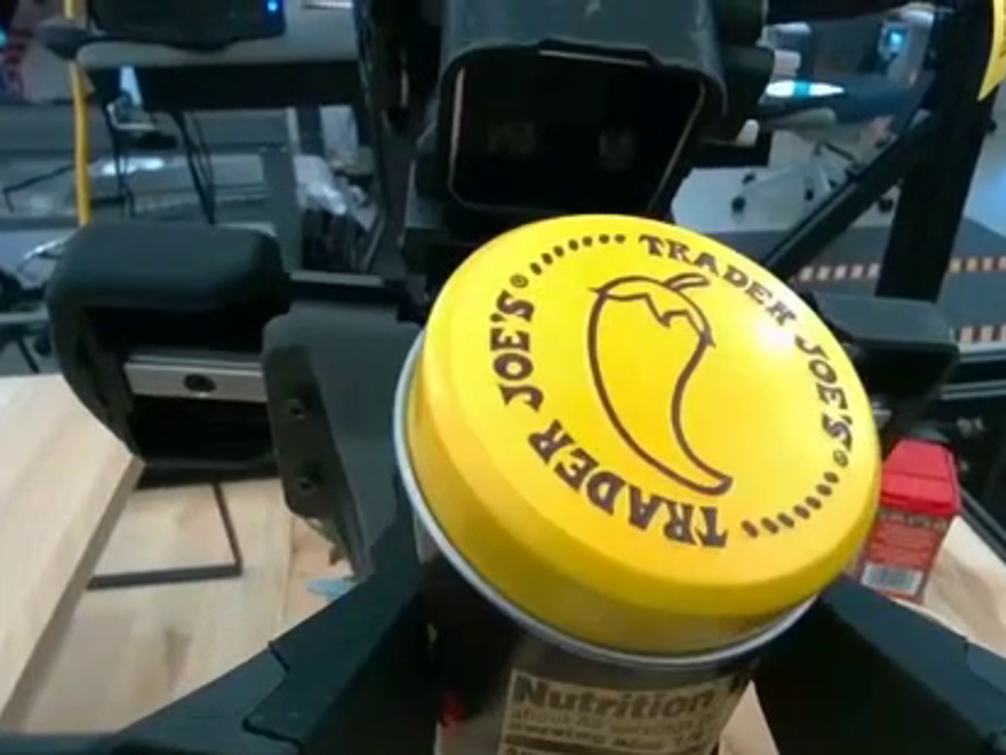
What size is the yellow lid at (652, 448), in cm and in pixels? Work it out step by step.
Actual size ≈ 4.4 cm
Opposite edges: (465, 262), (803, 599)
Apparent size = √((803 − 465)² + (599 − 262)²) = 477 px
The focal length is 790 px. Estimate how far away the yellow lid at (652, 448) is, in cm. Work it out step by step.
Depth = focal length × actual size ÷ apparent size = 790 × 4.4 ÷ 477 = 7.3 cm
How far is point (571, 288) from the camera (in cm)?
7.7
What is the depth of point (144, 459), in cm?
18.0
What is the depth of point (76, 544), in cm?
30.0
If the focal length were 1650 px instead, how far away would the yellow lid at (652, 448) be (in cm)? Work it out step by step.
Depth = focal length × actual size ÷ apparent size = 1650 × 4.4 ÷ 477 = 15.2 cm
